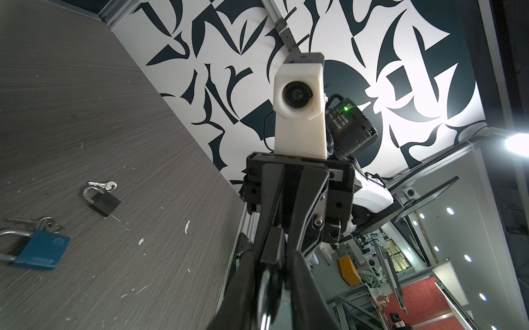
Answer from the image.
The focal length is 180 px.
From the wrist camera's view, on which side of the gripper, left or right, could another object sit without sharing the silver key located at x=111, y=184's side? right
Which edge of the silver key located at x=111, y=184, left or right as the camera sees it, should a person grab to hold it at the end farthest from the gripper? left
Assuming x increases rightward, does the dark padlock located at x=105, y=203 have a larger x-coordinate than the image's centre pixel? no
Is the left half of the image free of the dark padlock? no
